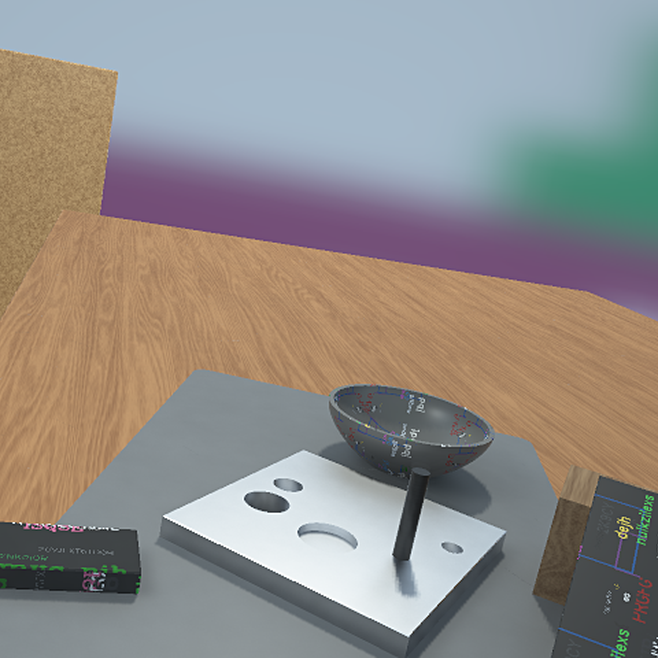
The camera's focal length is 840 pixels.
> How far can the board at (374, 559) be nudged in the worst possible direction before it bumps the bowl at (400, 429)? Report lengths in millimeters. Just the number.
22
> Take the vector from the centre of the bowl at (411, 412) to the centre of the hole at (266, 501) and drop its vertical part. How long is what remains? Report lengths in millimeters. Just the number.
171
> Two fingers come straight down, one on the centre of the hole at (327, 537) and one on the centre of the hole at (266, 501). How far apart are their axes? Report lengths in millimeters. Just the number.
49
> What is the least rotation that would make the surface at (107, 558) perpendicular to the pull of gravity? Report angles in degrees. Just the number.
0
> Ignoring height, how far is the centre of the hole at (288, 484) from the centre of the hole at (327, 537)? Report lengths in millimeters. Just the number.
67
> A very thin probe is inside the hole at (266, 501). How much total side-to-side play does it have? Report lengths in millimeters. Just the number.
28
